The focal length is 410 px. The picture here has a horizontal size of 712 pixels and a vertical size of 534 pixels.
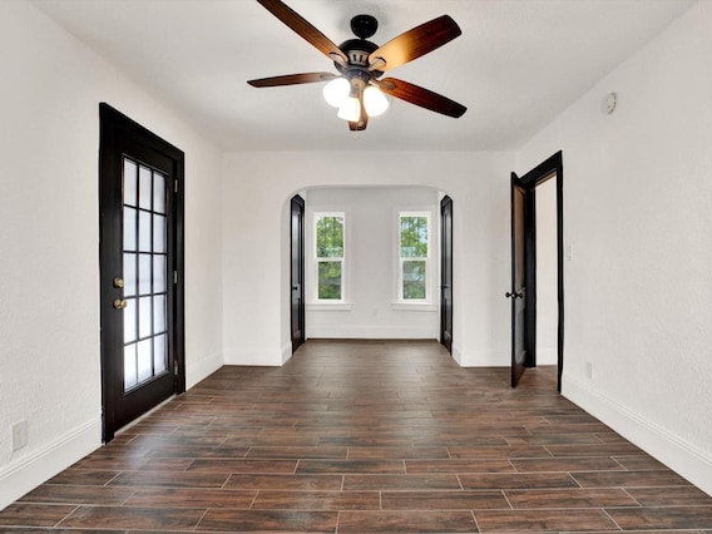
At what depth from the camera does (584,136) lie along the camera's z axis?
10.4 ft

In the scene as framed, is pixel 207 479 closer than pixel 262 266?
Yes

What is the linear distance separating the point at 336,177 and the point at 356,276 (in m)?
2.24

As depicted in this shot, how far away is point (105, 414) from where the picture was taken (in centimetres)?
267

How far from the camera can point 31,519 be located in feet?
6.19

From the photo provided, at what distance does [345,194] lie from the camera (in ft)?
21.6

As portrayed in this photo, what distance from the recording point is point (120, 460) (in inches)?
96.2

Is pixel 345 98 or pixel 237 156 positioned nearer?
pixel 345 98

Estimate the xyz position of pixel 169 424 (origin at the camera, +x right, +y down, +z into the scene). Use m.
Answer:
(-1.36, 1.15, 2.99)

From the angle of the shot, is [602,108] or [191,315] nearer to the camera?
[602,108]

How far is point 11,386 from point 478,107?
360 cm

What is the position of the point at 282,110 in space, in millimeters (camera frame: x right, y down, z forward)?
(-625, -1335, 3482)

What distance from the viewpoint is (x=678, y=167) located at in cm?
221

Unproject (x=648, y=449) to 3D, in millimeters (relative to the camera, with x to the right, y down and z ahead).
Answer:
(1794, 1117, 2436)

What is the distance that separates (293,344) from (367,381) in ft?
6.02

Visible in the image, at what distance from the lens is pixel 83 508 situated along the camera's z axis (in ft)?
6.47

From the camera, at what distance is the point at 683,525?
176 centimetres

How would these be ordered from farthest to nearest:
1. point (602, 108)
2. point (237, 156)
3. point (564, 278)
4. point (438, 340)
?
point (438, 340) → point (237, 156) → point (564, 278) → point (602, 108)

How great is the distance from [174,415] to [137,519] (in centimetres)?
136

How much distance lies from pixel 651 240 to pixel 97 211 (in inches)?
137

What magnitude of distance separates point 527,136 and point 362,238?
3084 mm

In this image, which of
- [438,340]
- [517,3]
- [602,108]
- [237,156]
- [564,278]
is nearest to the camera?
[517,3]

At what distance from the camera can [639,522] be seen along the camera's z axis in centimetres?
179
